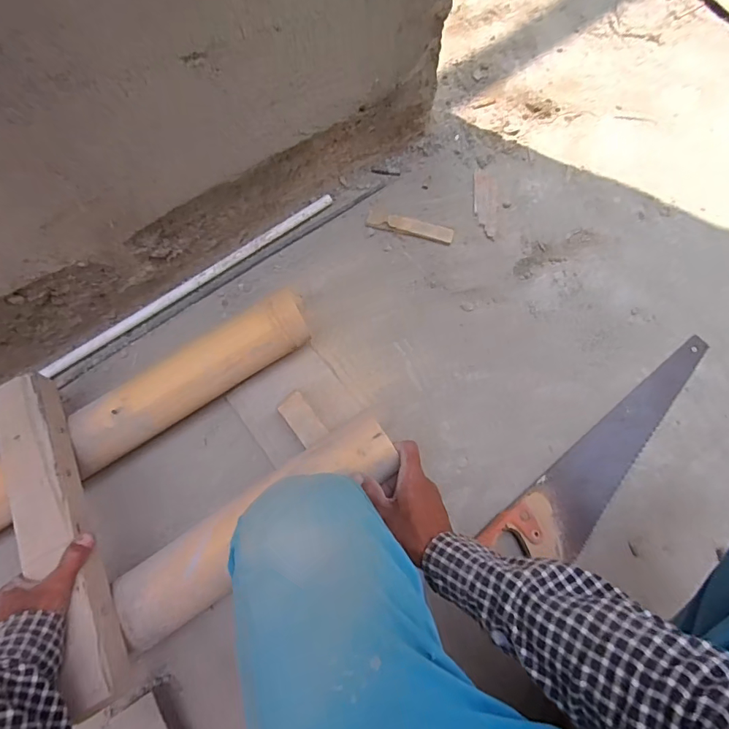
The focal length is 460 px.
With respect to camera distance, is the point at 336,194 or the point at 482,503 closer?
the point at 482,503

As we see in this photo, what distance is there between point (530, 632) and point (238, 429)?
47.7cm

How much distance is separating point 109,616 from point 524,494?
20.11 inches

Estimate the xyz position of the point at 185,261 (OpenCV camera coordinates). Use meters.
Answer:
(-0.282, -0.161, 0.726)

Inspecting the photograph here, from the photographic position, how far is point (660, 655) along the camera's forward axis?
31.2cm

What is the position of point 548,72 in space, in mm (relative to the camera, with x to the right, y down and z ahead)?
(336, -534, 844)

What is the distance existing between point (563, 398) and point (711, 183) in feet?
1.500

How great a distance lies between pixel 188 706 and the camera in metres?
0.589

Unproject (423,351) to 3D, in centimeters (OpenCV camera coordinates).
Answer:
(9.0, -2.0, 70.8)

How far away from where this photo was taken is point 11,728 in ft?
1.155

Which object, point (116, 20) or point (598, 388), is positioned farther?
point (598, 388)

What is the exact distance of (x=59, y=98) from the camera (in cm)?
42.2

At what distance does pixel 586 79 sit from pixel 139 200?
0.797 m

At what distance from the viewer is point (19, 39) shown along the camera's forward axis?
14.58 inches

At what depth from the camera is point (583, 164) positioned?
30.92 inches

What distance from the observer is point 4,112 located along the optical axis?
0.405 meters

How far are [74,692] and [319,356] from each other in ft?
1.523

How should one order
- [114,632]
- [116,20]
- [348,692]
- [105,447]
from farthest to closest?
[105,447] > [114,632] > [116,20] > [348,692]

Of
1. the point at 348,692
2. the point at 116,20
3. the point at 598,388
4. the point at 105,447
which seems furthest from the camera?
the point at 598,388

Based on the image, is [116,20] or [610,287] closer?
[116,20]

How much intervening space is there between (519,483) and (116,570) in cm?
55.2

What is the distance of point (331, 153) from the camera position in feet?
2.368

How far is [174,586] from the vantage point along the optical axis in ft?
1.654
